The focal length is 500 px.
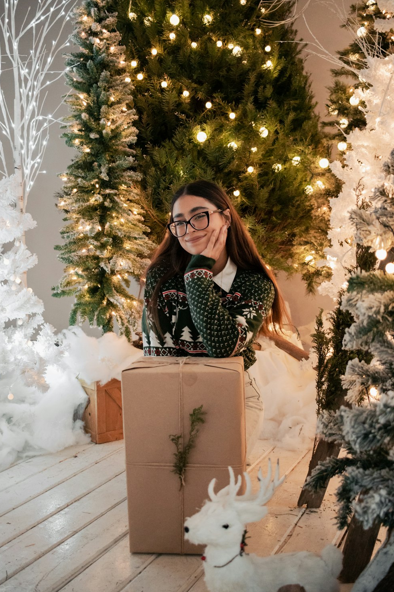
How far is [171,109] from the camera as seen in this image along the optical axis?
9.26ft

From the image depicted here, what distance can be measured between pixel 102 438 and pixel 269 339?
122 cm

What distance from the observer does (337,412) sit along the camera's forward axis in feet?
3.82

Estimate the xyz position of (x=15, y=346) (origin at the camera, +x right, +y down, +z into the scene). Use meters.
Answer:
(-0.88, 0.25, 2.42)

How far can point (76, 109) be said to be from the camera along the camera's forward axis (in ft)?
8.51

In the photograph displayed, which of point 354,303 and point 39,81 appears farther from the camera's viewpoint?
point 39,81

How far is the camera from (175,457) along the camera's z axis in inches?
58.2

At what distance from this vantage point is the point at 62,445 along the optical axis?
245cm

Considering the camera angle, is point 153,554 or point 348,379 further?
point 153,554

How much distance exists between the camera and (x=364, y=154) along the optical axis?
2132mm

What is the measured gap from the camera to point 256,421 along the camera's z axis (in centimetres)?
191

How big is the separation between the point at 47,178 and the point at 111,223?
1.81 metres

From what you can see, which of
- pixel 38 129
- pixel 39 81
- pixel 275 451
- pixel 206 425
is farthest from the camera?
pixel 38 129

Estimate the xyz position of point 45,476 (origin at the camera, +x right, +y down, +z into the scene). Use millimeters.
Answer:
(-654, 780, 2154)

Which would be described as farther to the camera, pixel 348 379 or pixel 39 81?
pixel 39 81

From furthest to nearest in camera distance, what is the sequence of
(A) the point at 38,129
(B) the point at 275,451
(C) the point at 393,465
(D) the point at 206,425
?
(A) the point at 38,129 > (B) the point at 275,451 > (D) the point at 206,425 > (C) the point at 393,465

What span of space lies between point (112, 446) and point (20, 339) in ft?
2.29

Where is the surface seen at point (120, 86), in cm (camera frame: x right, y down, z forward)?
(-39, -108, 258)

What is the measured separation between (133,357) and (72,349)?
324 mm

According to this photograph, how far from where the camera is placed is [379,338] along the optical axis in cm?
104

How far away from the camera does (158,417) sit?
1474mm

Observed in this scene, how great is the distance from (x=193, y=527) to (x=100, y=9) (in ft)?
8.19

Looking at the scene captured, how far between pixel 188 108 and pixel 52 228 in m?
1.84
